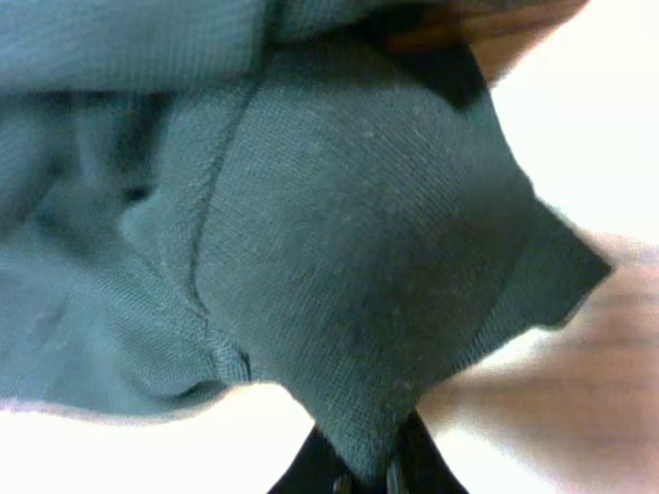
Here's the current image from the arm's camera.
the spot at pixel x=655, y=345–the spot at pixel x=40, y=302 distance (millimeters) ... 184
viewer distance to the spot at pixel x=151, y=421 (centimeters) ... 15
